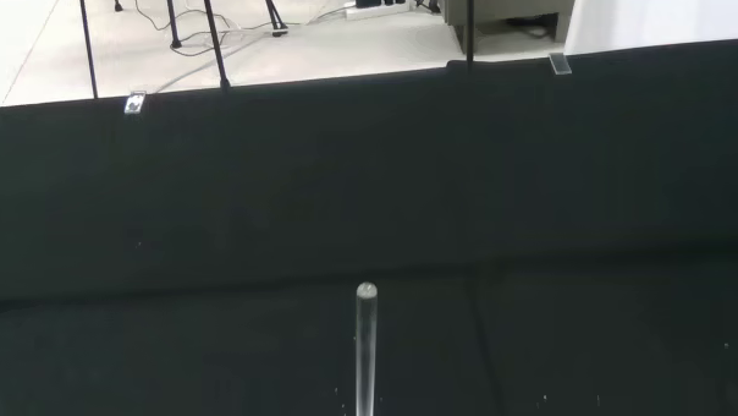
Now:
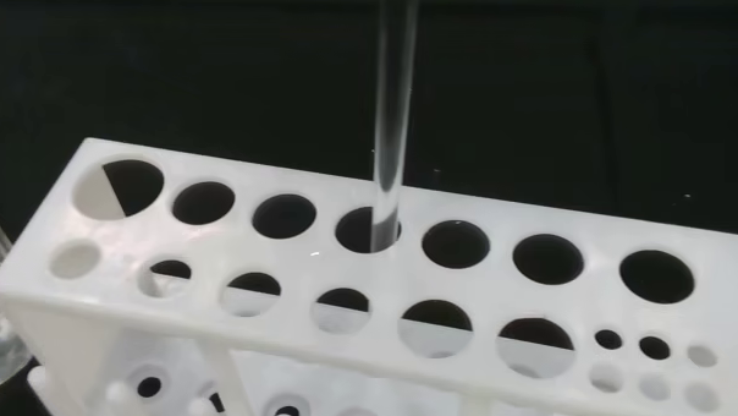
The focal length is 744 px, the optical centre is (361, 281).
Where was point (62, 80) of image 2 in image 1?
[107, 361]
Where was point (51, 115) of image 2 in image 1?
[105, 391]
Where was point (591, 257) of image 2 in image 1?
out of view
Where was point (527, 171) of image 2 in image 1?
[443, 390]
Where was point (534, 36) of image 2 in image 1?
[434, 283]
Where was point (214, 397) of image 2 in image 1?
out of view
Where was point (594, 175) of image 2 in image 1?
[487, 387]
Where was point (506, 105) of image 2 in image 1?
[423, 340]
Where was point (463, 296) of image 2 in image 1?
out of view
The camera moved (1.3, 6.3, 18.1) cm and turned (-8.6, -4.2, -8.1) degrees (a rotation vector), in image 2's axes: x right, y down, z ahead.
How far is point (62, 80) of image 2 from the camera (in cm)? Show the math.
Same point in image 1: (107, 361)
Lens distortion: small
Without the rotation = (107, 361) rotated by (8.6, 4.2, 8.1) degrees = (166, 217)
Shift in y = 217 - 80 = 137 px
Pixels from centre = 217 - 281 = -64 px
Depth = (focal length * move down - pixels from centre * move ahead) / shift = (744 * 6.3 - (-64) * 18.1) / 137 = (4687.2 - (-1158.4)) / 137 = 5845.6 / 137 = 42.7 cm
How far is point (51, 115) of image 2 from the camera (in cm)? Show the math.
Same point in image 1: (105, 391)
Lens distortion: small
Without the rotation = (105, 391) rotated by (8.6, 4.2, 8.1) degrees = (161, 245)
Shift in y = 245 - 115 = 130 px
Pixels from centre = 245 - 281 = -36 px
Depth = (focal length * move down - pixels from centre * move ahead) / shift = (744 * 6.3 - (-36) * 18.1) / 130 = (4687.2 - (-651.6)) / 130 = 5338.8 / 130 = 41.1 cm
